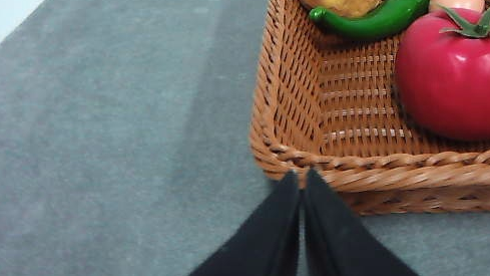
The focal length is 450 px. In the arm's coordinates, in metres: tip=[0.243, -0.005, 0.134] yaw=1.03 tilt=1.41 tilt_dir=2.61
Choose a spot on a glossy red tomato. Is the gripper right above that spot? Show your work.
Glossy red tomato: at (469, 88)
Going straight down, the gripper lands: below the picture
Gap right in the picture ~ 0.083 m
Gap up in the picture ~ 0.112 m
Picture right, in the arm's axes = (cos(yaw), sin(yaw)) = (cos(1.03), sin(1.03)) = (0.515, 0.857)
Picture up, in the arm's axes = (-sin(yaw), cos(yaw)) = (-0.857, 0.515)
Move = gap right * picture right + gap up * picture up = 0.083 * (0.515, 0.857) + 0.112 * (-0.857, 0.515) = (-0.053, 0.129) m
Goal = tip + move = (0.243, -0.005) + (-0.053, 0.129) = (0.190, 0.124) m
Length of the move = sqrt((-0.053)**2 + 0.129**2) = 0.139 m
Lined up (within 0.02 m)? 0.139 >= 0.02, so no
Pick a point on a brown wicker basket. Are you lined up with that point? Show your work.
Brown wicker basket: at (329, 115)
Going straight down, the gripper lands: below the picture
Gap right in the picture ~ 0.010 m
Gap up in the picture ~ 0.164 m
Picture right, in the arm's axes = (cos(yaw), sin(yaw)) = (cos(1.03), sin(1.03)) = (0.515, 0.857)
Picture up, in the arm's axes = (-sin(yaw), cos(yaw)) = (-0.857, 0.515)
Move = gap right * picture right + gap up * picture up = 0.010 * (0.515, 0.857) + 0.164 * (-0.857, 0.515) = (-0.135, 0.093) m
Goal = tip + move = (0.243, -0.005) + (-0.135, 0.093) = (0.108, 0.088) m
Length of the move = sqrt((-0.135)**2 + 0.093**2) = 0.164 m
Lined up (within 0.02 m)? 0.164 >= 0.02, so no
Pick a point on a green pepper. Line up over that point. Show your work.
Green pepper: at (396, 13)
Going straight down, the gripper lands: below the picture
Gap right in the picture ~ 0.072 m
Gap up in the picture ~ 0.261 m
Picture right, in the arm's axes = (cos(yaw), sin(yaw)) = (cos(1.03), sin(1.03)) = (0.515, 0.857)
Picture up, in the arm's axes = (-sin(yaw), cos(yaw)) = (-0.857, 0.515)
Move = gap right * picture right + gap up * picture up = 0.072 * (0.515, 0.857) + 0.261 * (-0.857, 0.515) = (-0.187, 0.196) m
Goal = tip + move = (0.243, -0.005) + (-0.187, 0.196) = (0.056, 0.191) m
Length of the move = sqrt((-0.187)**2 + 0.196**2) = 0.271 m
Lined up before the move (within 0.02 m)? 0.271 >= 0.02, so no
